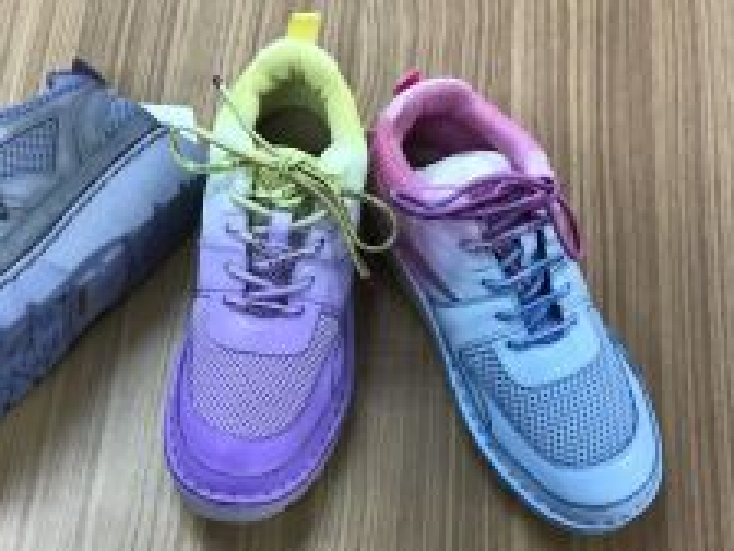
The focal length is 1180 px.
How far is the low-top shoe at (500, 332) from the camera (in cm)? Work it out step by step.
Opposite edges: (415, 73), (608, 534)
Real span across the view ≈ 28.3 cm
Span in the image = √((608 − 415)² + (534 − 73)²) = 500 px
Distance = focal length × real span / span in the image = 1180 × 28.3 / 500 = 66.8 cm
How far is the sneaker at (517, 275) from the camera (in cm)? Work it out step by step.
Opposite edges: (413, 73), (607, 532)
Real span across the view ≈ 28.2 cm
Span in the image = √((607 − 413)² + (532 − 73)²) = 498 px
Distance = focal length × real span / span in the image = 1180 × 28.2 / 498 = 66.8 cm
